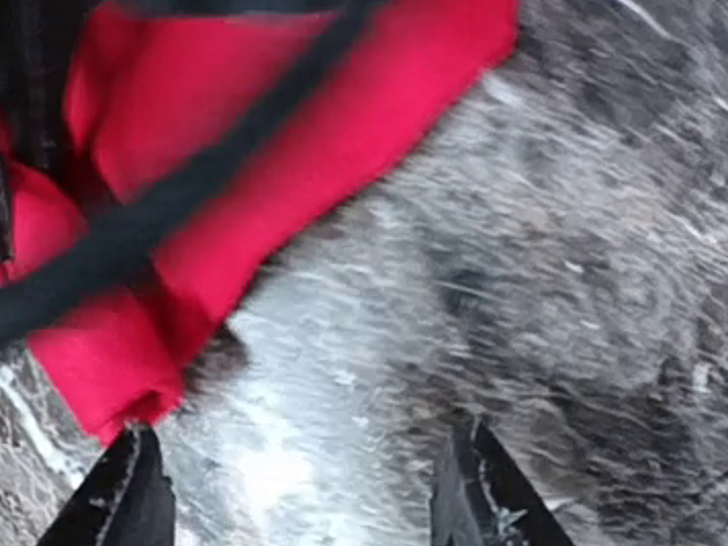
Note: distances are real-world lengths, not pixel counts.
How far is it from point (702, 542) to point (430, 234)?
87mm

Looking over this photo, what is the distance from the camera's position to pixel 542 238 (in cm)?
13.6

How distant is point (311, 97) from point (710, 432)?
0.11 m

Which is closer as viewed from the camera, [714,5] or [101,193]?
[714,5]

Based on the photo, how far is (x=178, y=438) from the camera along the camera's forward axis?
0.15 meters

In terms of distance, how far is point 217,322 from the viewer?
148 millimetres

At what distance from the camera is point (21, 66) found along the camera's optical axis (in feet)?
0.40

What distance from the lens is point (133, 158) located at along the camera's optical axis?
0.498 ft

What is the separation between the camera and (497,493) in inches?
2.57

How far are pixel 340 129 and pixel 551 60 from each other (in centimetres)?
4.6

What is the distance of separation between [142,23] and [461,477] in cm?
12.6

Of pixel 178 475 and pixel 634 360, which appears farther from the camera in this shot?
pixel 178 475

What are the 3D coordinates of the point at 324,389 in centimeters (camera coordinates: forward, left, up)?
(14.6, 0.8, -2.4)

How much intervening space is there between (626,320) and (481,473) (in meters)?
0.08

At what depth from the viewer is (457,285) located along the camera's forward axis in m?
0.14

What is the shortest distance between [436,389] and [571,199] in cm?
4.7

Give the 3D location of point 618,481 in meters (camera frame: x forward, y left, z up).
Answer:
(0.133, -0.052, -0.043)

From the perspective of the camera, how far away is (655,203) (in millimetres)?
131

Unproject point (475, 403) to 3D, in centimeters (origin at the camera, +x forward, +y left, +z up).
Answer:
(13.9, -2.3, -2.6)

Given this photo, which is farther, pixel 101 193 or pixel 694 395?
pixel 101 193

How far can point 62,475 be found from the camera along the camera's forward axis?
0.526ft
